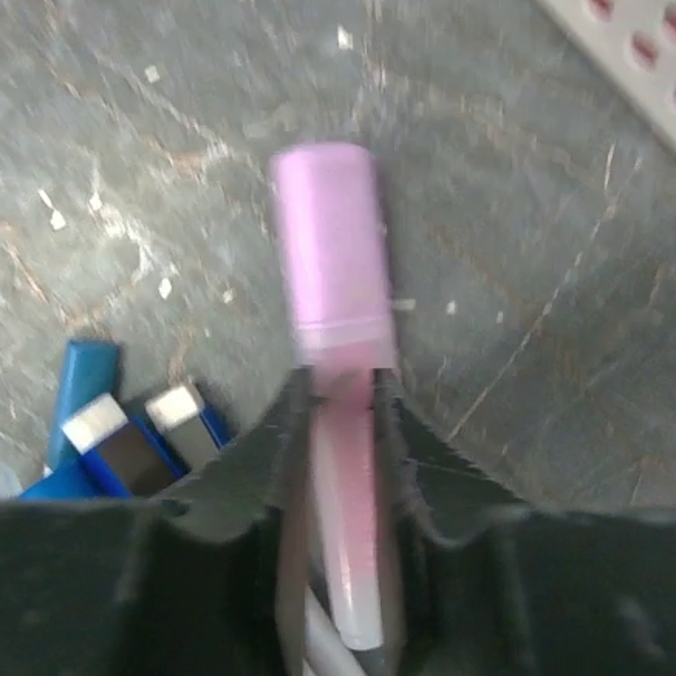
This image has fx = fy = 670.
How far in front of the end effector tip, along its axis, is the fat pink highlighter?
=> approx. 4.3 centimeters
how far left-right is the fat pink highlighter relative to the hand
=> left: 0.5 centimeters
